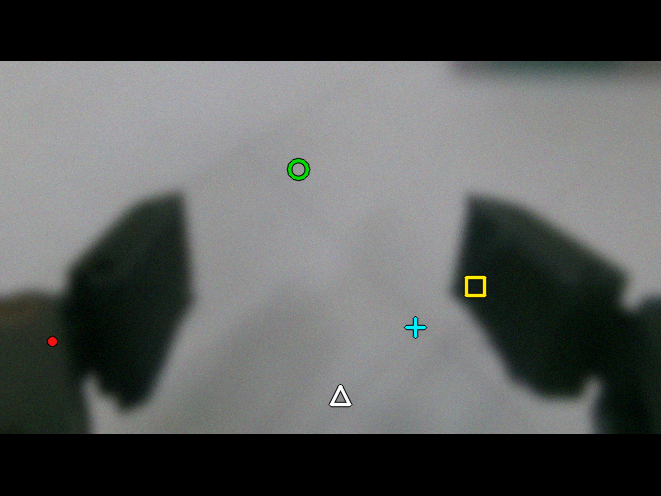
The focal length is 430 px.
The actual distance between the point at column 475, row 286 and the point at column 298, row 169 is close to 83 mm.
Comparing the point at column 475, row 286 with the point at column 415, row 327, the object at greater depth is the point at column 415, row 327.
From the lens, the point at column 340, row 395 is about 125 mm away.
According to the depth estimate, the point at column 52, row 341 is 62 mm from the camera.
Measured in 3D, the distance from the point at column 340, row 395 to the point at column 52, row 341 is 83 mm.
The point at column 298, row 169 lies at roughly 162 mm from the camera.
